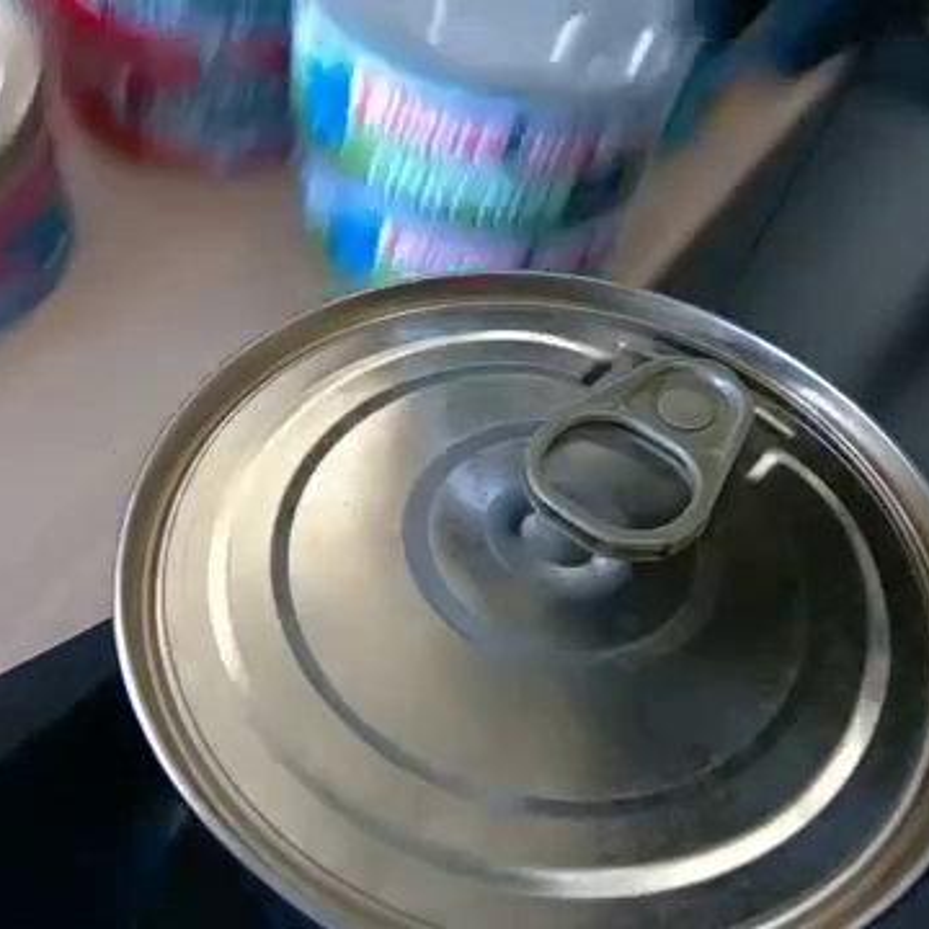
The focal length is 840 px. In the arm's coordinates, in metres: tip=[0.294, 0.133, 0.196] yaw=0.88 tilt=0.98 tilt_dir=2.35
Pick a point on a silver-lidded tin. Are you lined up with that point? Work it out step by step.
Silver-lidded tin: at (553, 628)
Spot straight below the gripper: (531, 618)
Error right in the picture ~ -0.006 m (measured in the arm's xy plane; from this camera angle, the point appears right of the landing spot)
Error up in the picture ~ -0.015 m
Picture right, in the arm's axes = (cos(yaw), sin(yaw)) = (cos(0.88), sin(0.88)) = (0.637, 0.771)
Picture up, in the arm's axes = (-sin(yaw), cos(yaw)) = (-0.771, 0.637)
Move = error right * picture right + error up * picture up = -0.006 * (0.637, 0.771) + (-0.015) * (-0.771, 0.637) = (0.008, -0.014) m
Target = tip + move = (0.294, 0.133) + (0.008, -0.014) = (0.302, 0.119) m
Length of the move = sqrt(0.008**2 + (-0.014)**2) = 0.016 m
Lined up (within 0.02 m)? 0.016 < 0.02, so yes
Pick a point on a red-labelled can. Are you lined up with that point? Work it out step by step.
Red-labelled can: at (179, 94)
Spot straight below the gripper: (531, 618)
Error right in the picture ~ -0.071 m
Error up in the picture ~ 0.130 m
Picture right, in the arm's axes = (cos(yaw), sin(yaw)) = (cos(0.88), sin(0.88)) = (0.637, 0.771)
Picture up, in the arm's axes = (-sin(yaw), cos(yaw)) = (-0.771, 0.637)
Move = error right * picture right + error up * picture up = -0.071 * (0.637, 0.771) + 0.130 * (-0.771, 0.637) = (-0.145, 0.028) m
Target = tip + move = (0.294, 0.133) + (-0.145, 0.028) = (0.149, 0.161) m
Length of the move = sqrt((-0.145)**2 + 0.028**2) = 0.148 m
Lined up (within 0.02 m)? 0.148 >= 0.02, so no
